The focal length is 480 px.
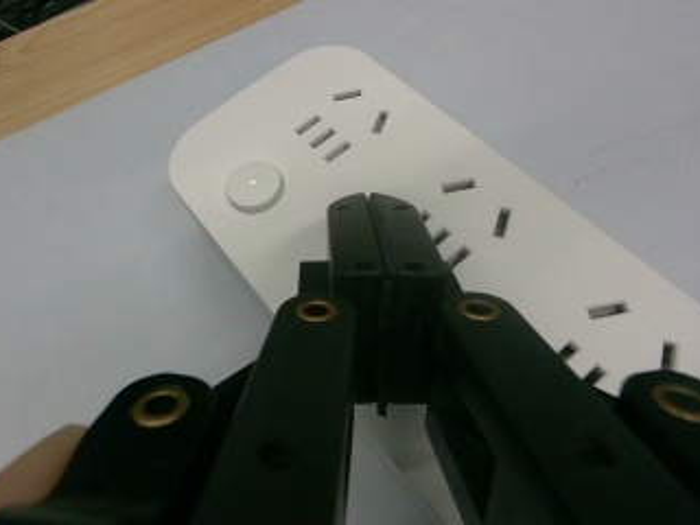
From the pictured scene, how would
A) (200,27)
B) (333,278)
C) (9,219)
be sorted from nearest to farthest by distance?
(333,278), (9,219), (200,27)

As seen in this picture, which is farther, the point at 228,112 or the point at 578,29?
the point at 578,29

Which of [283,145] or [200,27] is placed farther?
[200,27]

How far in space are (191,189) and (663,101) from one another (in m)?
0.157

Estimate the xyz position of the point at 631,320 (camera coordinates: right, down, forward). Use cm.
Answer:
(6.0, 1.2, 10.2)

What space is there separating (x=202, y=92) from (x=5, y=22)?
1.641m

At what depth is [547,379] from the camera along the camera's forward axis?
0.062 m

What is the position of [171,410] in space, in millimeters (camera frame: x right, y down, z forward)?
(-24, 20, 62)

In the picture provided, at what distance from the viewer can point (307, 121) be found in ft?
0.448

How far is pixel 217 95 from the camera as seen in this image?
18.7 cm

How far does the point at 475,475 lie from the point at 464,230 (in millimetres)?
61

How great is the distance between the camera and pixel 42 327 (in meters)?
0.150

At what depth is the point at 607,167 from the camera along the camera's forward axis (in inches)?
6.07

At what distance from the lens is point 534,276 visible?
0.356 ft

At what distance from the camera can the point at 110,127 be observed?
7.29 inches

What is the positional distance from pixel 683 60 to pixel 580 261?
0.371 feet

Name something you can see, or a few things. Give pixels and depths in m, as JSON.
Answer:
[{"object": "round white button", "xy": [254, 184], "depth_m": 0.126}]

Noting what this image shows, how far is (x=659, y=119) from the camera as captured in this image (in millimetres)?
160
